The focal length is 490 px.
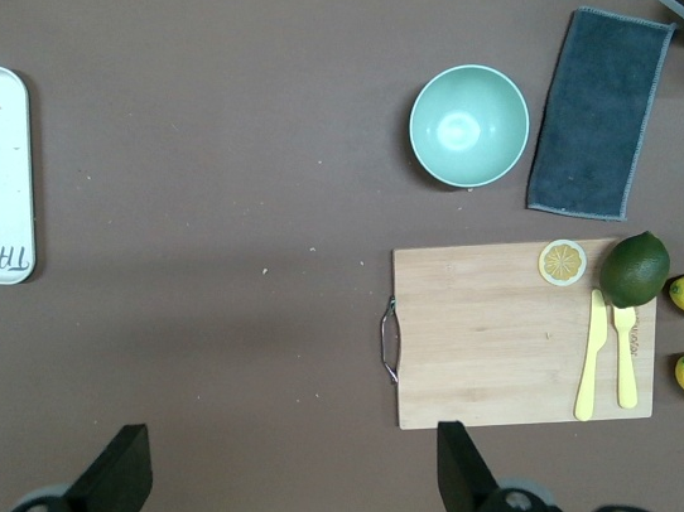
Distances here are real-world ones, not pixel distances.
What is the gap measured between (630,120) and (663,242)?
0.160m

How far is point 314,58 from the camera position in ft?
1.905

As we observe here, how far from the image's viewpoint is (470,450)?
130mm

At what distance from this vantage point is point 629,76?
58.7 centimetres

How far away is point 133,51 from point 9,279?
327 mm

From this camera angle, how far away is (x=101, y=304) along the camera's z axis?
61.8cm

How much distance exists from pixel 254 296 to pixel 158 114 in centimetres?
25.4

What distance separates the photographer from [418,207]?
0.609 metres

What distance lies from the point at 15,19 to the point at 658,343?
2.936 ft

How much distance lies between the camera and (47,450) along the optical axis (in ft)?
2.116

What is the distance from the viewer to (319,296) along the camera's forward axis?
0.622 metres

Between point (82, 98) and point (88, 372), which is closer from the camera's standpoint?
point (82, 98)

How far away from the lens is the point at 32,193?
0.594 metres

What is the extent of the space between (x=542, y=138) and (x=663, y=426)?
41.6 centimetres

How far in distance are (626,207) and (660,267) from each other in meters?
0.096

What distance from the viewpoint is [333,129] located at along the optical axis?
23.35 inches

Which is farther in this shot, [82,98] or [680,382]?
[680,382]

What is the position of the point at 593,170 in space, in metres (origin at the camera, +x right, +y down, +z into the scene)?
(0.307, -0.104, 0.602)

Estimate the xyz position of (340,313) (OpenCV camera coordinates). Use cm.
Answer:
(-0.3, 7.3, 62.6)

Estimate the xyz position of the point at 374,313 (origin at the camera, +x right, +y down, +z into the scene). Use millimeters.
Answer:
(40, 73, 626)

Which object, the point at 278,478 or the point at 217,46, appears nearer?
the point at 217,46
